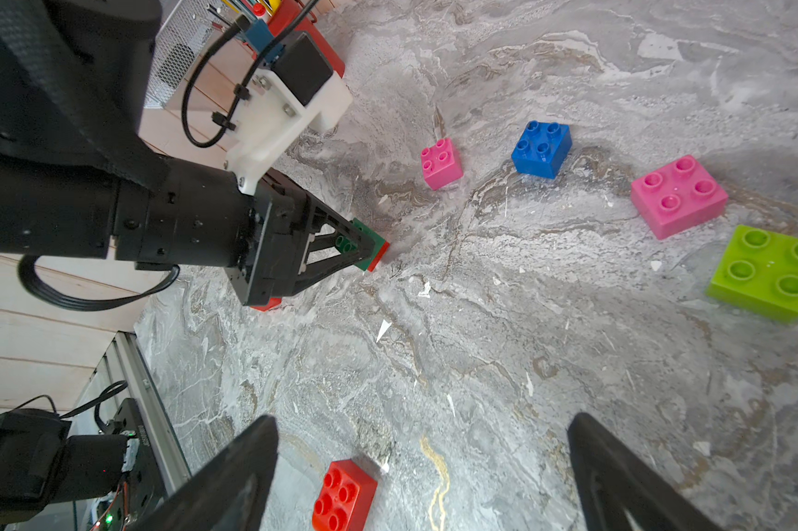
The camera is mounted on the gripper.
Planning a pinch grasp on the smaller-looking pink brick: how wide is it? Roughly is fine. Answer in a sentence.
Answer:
My estimate is 4 cm.
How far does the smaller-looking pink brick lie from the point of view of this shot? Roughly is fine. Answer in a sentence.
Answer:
It's 28 cm away.
